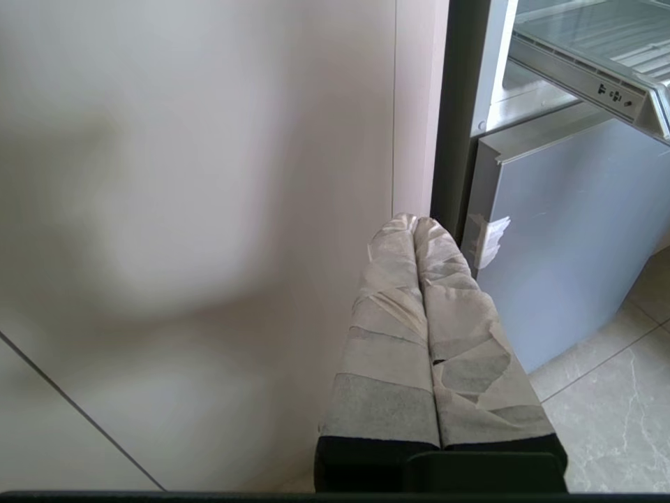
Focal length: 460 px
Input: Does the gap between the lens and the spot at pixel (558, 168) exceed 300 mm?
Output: Yep.
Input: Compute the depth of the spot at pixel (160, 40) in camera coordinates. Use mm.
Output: About 379 mm.
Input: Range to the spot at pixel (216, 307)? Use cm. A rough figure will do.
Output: About 60 cm.
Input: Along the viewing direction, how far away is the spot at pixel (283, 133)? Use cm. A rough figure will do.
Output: About 49 cm.
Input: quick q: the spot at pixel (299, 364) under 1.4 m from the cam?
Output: Yep.
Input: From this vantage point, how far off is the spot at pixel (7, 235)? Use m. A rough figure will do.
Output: About 0.43 m.
